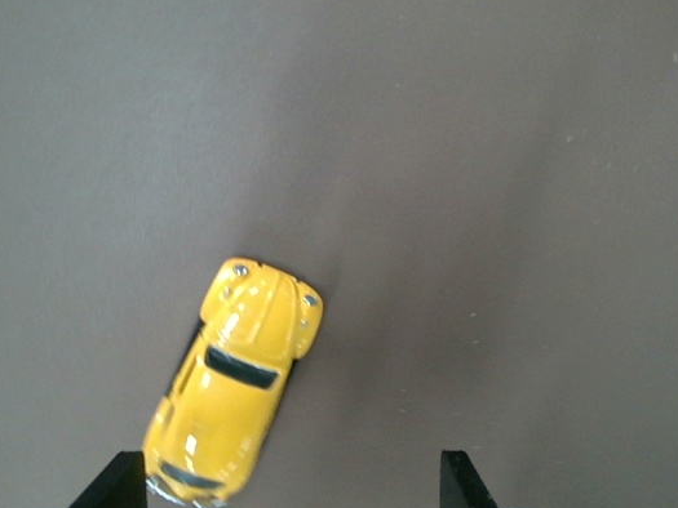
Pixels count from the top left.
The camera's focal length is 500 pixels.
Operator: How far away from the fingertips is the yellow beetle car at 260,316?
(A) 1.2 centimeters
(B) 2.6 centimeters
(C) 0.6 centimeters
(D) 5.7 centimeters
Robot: D
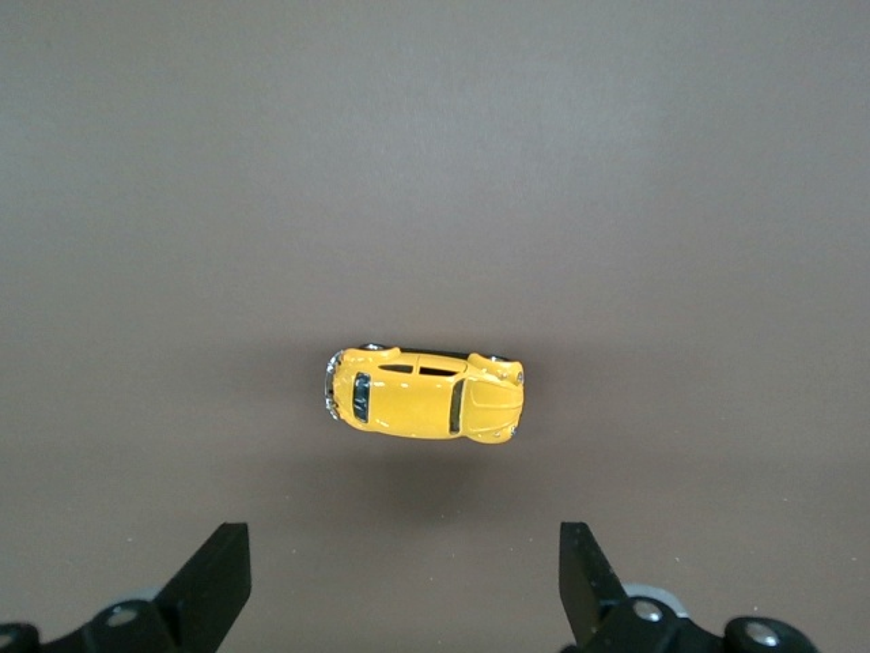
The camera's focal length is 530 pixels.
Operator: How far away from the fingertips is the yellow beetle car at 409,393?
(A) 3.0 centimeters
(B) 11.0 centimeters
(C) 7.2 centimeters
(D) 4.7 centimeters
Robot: B
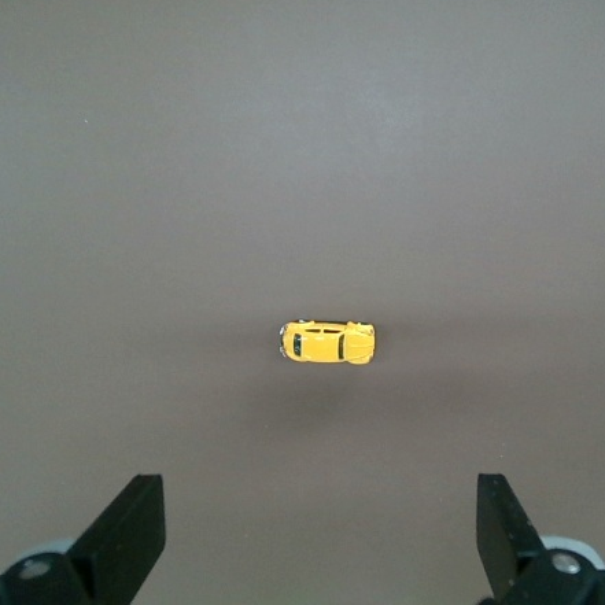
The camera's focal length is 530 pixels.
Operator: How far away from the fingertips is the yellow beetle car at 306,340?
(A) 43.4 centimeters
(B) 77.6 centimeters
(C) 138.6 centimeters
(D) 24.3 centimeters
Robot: A
